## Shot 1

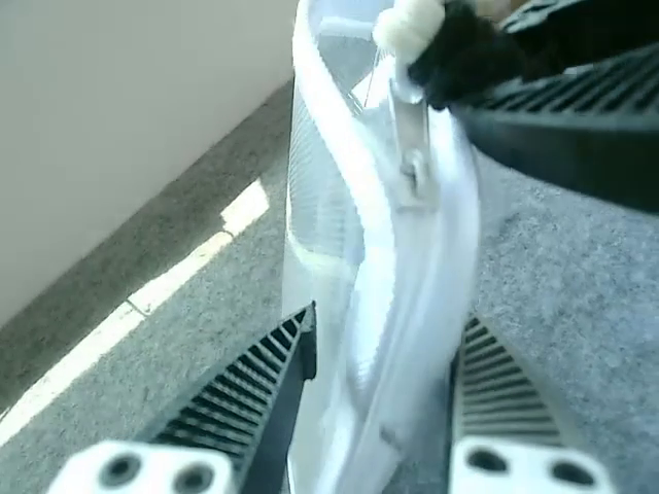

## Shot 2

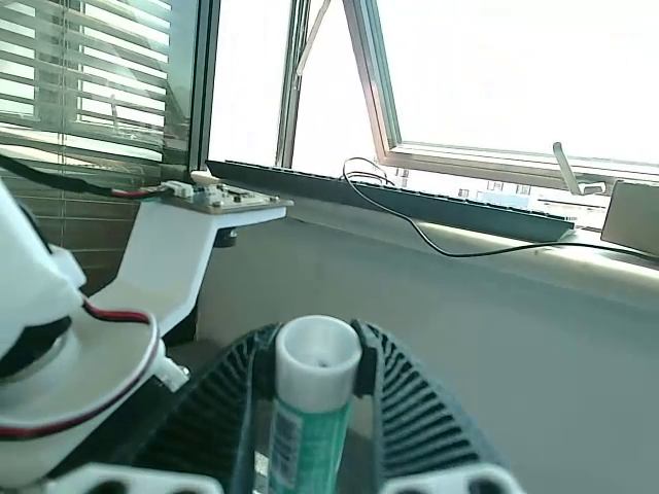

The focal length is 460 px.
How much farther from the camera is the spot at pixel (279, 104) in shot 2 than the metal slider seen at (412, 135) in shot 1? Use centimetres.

72.0

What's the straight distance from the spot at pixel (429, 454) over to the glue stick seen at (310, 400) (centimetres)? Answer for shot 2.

3.7

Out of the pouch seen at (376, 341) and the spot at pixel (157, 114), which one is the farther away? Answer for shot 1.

spot at pixel (157, 114)

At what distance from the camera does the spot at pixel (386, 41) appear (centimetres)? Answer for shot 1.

10.0

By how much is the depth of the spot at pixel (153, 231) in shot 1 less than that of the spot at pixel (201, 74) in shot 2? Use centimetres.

25.9

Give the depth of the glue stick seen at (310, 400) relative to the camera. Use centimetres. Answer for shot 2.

11.1

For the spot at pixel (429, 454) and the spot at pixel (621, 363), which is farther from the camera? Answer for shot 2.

spot at pixel (621, 363)

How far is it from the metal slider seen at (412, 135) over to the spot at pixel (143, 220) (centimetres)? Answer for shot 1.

41.2

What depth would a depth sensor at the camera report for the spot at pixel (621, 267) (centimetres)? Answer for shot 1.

26.1

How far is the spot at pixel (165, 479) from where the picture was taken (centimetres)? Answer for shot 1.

7.2

